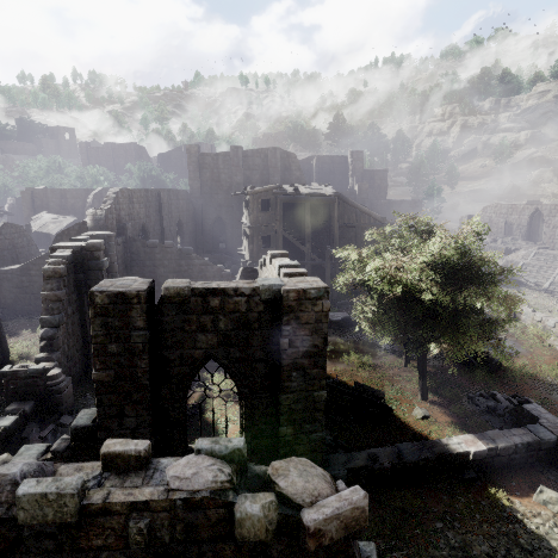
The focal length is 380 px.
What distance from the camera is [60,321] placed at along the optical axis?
16.8m

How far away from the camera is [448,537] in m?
10.4

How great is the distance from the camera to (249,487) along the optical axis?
4161 mm

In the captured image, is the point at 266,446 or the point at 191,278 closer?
the point at 266,446

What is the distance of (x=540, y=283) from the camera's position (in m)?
36.2

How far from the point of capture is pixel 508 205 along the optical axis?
4517 cm

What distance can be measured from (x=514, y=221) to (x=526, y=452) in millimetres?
39844

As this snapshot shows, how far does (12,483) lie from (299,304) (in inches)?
285

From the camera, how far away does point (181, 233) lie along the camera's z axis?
41015 mm

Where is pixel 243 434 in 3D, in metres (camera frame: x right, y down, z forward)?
(-0.98, 4.48, 11.27)

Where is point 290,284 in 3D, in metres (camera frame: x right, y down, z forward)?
(0.34, 0.13, 10.52)

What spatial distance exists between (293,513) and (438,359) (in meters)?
20.5

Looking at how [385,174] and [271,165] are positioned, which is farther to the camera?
[385,174]

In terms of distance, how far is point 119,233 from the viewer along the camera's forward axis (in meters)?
27.6

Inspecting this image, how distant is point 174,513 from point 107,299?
263 inches

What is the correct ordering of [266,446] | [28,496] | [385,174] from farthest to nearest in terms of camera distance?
[385,174], [266,446], [28,496]

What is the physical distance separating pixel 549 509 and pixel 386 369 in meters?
9.83

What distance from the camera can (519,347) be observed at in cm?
2375

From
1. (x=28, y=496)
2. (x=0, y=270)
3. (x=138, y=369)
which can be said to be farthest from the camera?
(x=0, y=270)

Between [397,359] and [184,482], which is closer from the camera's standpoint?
[184,482]

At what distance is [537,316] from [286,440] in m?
23.6

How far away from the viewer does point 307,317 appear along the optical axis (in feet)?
34.0

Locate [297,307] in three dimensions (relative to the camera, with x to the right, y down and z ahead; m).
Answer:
(0.52, 0.73, 10.25)
